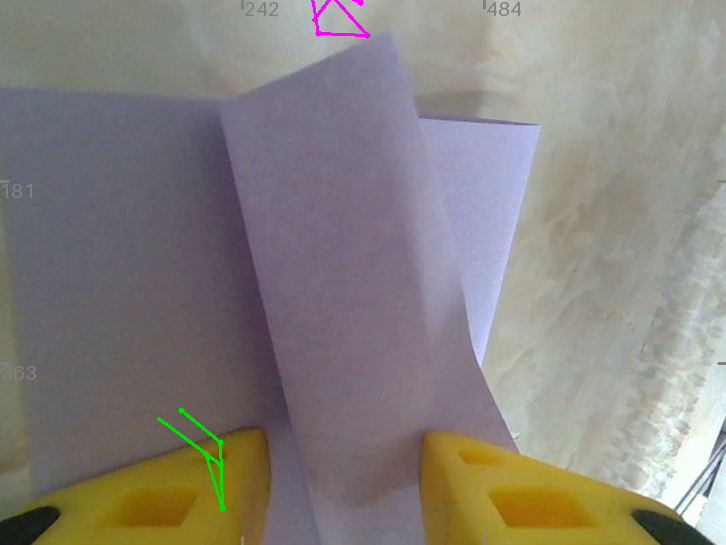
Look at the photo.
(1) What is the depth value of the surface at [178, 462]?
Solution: 76 mm.
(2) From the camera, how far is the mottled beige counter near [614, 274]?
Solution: 188 mm.
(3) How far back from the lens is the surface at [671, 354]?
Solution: 286 mm.
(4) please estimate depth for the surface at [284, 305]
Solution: 73 mm.
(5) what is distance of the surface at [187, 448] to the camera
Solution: 81 mm.
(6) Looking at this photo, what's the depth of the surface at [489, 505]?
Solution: 68 mm.
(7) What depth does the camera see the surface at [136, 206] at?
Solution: 65 mm.
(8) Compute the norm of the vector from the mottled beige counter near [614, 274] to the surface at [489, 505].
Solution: 143 mm.
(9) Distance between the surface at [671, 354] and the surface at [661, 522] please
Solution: 257 mm.
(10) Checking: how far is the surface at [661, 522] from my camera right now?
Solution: 64 mm.
